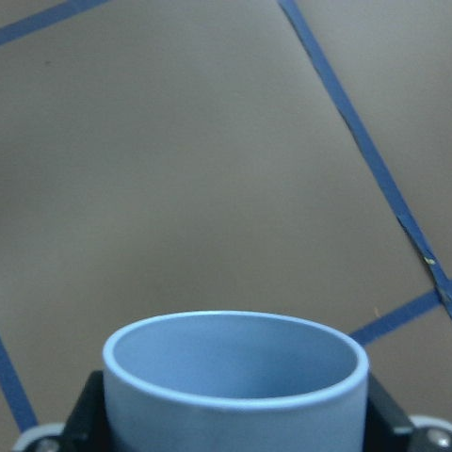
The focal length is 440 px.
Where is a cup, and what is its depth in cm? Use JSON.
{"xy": [203, 380], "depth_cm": 14.3}
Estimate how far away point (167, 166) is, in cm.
24.7
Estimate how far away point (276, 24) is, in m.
0.264
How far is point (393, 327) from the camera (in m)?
0.250
